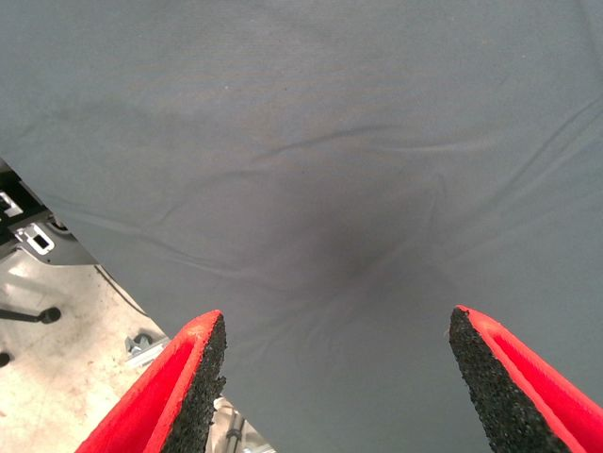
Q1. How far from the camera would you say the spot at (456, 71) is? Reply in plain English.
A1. The spot at (456, 71) appears at a camera distance of 260 mm.

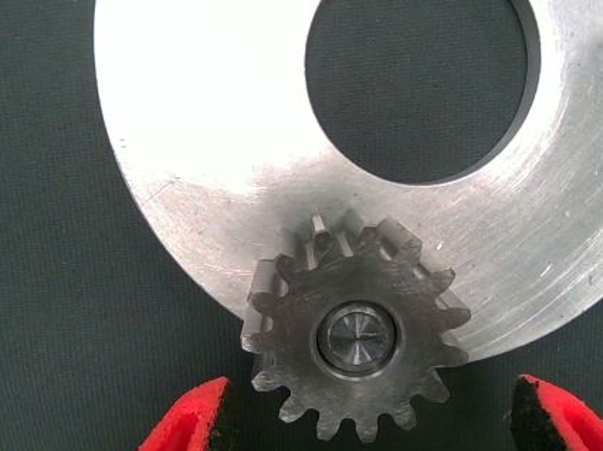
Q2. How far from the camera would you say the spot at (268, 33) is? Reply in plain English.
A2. The spot at (268, 33) appears at a camera distance of 116 mm.

